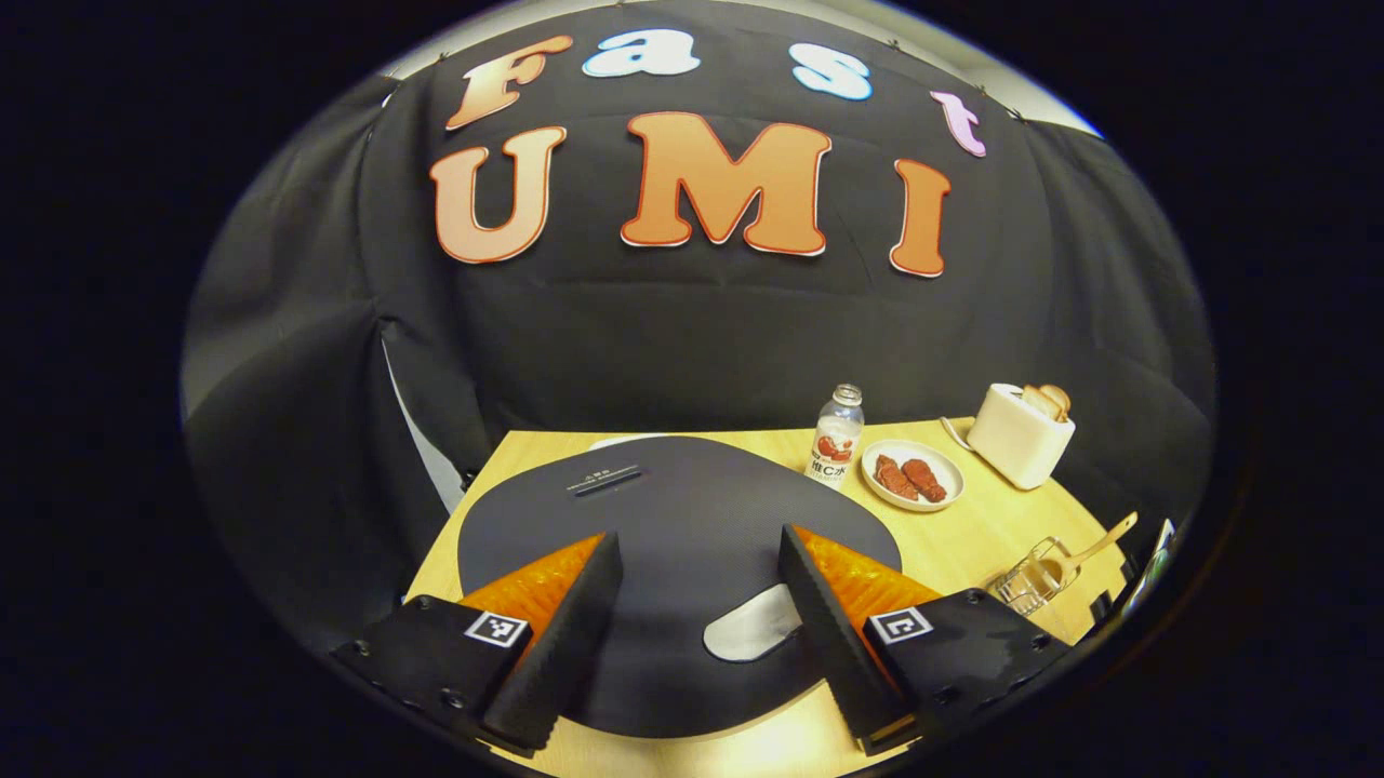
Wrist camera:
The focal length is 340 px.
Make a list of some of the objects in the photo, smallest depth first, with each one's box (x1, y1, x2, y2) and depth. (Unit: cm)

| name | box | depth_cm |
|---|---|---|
| plastic bottle | [804, 384, 864, 491] | 42.3 |
| orange letter | [621, 112, 831, 256] | 44.3 |
| white plate | [860, 440, 964, 512] | 48.3 |
| brown fried meat | [902, 459, 946, 502] | 49.7 |
| orange letter | [430, 126, 567, 264] | 50.1 |
| orange letter | [890, 159, 950, 278] | 53.5 |

